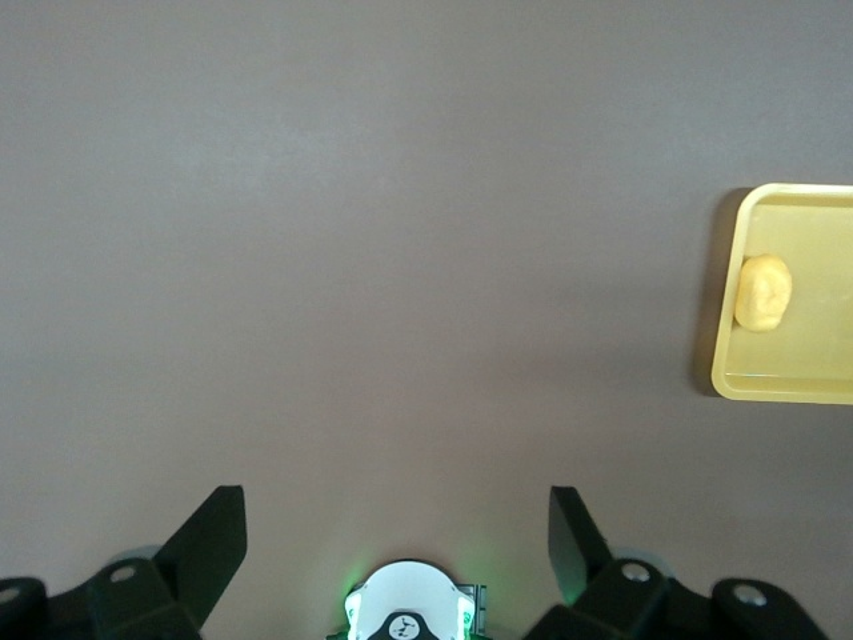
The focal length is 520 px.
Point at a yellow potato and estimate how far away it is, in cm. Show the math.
Position in the image: (765, 286)
Endpoints: (758, 330), (770, 255)
Size in the image = √((770 − 758)² + (330 − 255)²) = 76 px
True size ≈ 8.9 cm
Depth = focal length × true size / size in the image = 520 × 8.9 / 76 = 60.9 cm
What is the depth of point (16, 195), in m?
0.640
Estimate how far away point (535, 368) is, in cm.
66.1
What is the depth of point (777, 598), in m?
0.095
